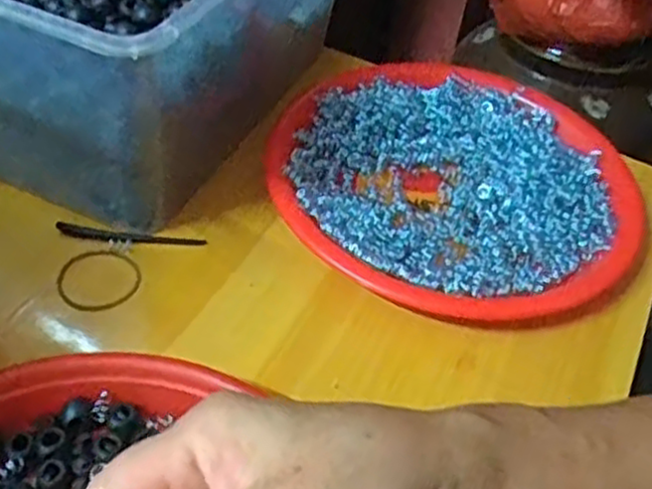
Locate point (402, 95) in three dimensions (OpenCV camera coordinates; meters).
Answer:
(0.051, -0.100, 0.497)

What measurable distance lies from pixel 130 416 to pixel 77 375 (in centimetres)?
3.1

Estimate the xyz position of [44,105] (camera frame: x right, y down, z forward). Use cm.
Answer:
(-14.0, -6.9, 36.7)

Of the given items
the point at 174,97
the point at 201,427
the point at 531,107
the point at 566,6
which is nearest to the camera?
the point at 201,427

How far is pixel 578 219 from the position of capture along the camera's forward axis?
1.465 feet

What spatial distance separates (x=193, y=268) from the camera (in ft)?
1.387

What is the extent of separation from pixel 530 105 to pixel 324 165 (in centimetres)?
16.2

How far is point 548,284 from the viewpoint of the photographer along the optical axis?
0.408 m

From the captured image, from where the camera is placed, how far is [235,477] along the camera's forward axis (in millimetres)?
216

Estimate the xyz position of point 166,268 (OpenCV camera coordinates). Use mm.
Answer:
(-91, 14, 420)

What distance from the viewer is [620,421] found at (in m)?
0.278

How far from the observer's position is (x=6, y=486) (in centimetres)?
30.5

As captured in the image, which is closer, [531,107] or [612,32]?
[531,107]

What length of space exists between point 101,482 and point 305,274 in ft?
0.648

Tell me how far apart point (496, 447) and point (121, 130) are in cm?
23.1

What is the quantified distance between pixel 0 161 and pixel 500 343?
30.3 centimetres

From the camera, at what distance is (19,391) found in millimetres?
329

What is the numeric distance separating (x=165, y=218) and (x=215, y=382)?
123 mm

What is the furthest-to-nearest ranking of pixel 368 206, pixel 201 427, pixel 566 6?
pixel 566 6 → pixel 368 206 → pixel 201 427

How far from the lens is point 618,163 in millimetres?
491

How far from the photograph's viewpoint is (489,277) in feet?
1.366

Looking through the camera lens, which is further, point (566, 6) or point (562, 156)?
point (566, 6)

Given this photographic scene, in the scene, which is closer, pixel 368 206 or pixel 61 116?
pixel 61 116
